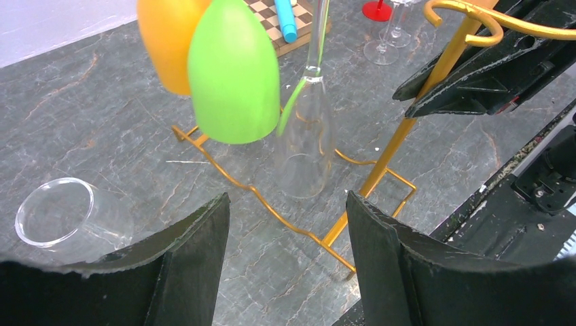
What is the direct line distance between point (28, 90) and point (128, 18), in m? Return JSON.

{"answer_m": 0.246}

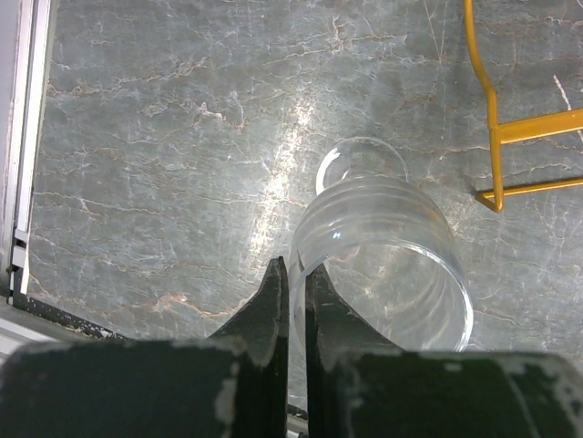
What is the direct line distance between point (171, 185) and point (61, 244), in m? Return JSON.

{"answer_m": 0.124}

